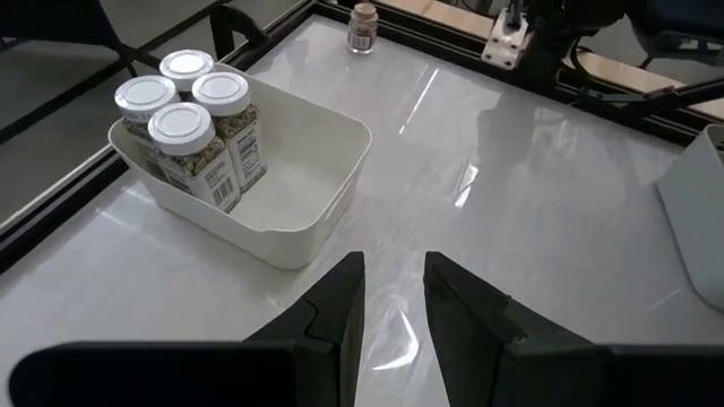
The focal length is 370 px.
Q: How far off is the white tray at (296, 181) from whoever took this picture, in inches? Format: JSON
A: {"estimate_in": 15.1}
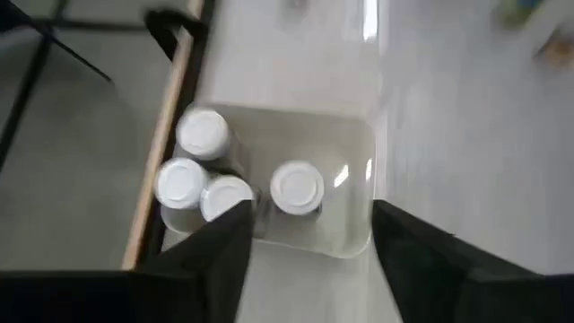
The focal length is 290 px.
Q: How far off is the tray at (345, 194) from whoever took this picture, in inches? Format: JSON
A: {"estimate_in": 13.2}
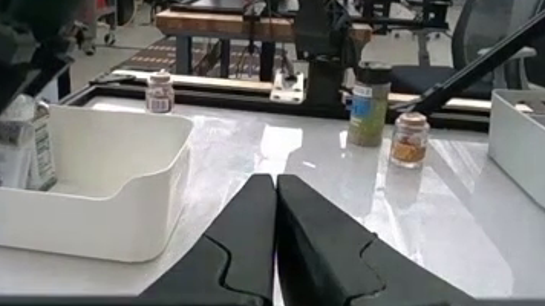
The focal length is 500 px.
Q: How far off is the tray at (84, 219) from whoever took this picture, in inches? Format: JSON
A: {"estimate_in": 14.4}
